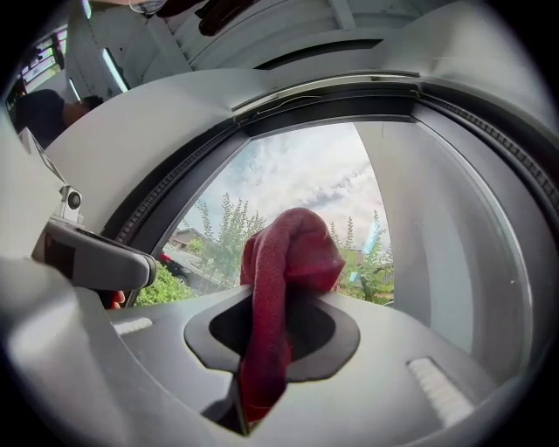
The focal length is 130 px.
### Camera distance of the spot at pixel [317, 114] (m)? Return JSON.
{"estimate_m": 0.377}

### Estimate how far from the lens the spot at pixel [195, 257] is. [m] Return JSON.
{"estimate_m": 3.087}

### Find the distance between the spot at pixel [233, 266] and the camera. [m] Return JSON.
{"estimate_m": 3.001}

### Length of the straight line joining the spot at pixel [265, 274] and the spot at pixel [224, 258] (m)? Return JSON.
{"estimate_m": 3.357}

